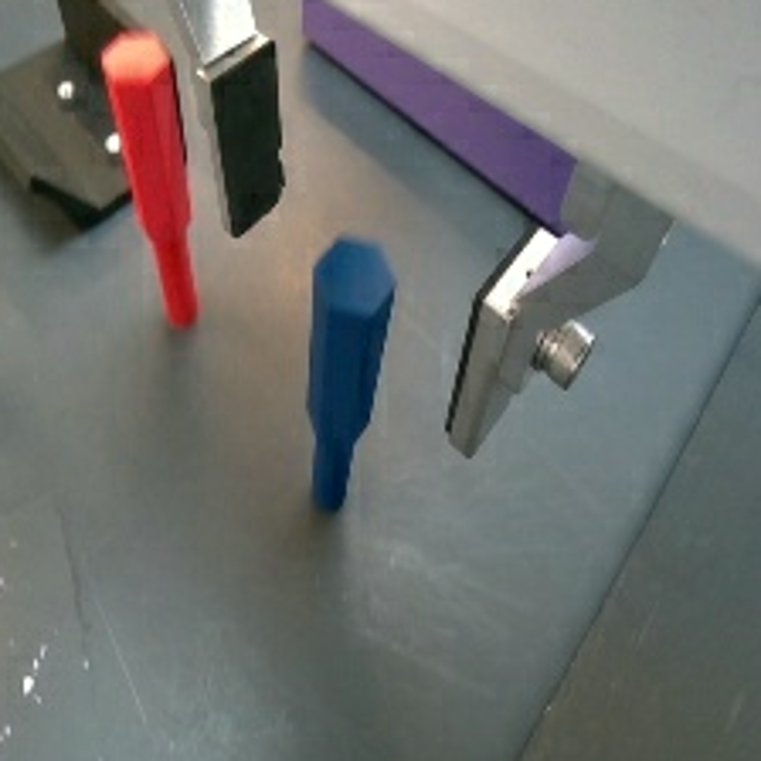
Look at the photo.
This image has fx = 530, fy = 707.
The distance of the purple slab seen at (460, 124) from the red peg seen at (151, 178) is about 19.2 cm.
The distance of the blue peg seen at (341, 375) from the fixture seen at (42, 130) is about 25.3 cm.
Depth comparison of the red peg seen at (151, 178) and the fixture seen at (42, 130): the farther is the fixture.
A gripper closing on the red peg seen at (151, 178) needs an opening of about 2.2 cm.
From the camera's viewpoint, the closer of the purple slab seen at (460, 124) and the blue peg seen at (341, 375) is the blue peg.
